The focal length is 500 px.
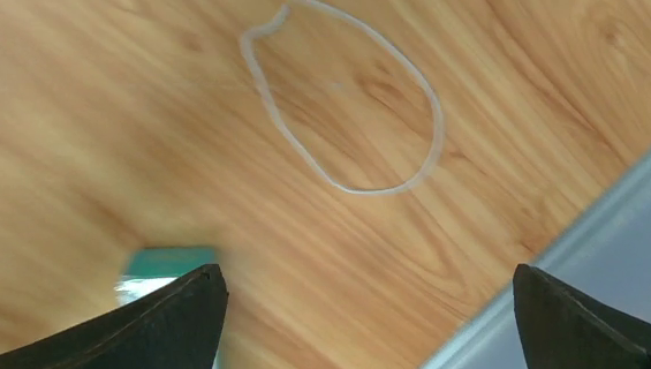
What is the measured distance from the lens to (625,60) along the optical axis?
31.1 cm

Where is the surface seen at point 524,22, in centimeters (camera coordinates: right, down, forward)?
(12.2, -9.9, 29.8)

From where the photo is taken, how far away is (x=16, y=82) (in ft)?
0.924

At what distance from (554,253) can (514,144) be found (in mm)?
98

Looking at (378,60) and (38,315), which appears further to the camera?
(38,315)

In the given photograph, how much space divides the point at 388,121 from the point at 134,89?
0.147m

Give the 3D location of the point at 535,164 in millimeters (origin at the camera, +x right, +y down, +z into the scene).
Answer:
(143, -14, 326)

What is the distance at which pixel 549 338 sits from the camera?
4.33 inches

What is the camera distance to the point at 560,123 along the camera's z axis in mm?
320

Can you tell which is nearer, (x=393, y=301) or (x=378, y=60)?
(x=378, y=60)

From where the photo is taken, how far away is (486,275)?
34.8 cm

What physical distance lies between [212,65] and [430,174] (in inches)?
5.83

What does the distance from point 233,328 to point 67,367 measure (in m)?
0.272

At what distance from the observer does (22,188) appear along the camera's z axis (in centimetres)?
29.8

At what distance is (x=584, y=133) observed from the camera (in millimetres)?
323

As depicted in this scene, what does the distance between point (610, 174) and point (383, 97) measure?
17.6 centimetres

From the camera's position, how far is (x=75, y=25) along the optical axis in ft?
0.906

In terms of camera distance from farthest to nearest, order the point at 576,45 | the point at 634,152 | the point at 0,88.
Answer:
the point at 634,152
the point at 576,45
the point at 0,88

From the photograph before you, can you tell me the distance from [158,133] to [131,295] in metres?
0.093

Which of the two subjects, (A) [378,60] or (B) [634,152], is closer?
(A) [378,60]

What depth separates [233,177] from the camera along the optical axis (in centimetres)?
30.8

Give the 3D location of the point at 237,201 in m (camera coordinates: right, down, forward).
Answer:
(-0.053, 0.011, 0.313)

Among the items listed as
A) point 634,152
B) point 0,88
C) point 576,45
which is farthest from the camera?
point 634,152
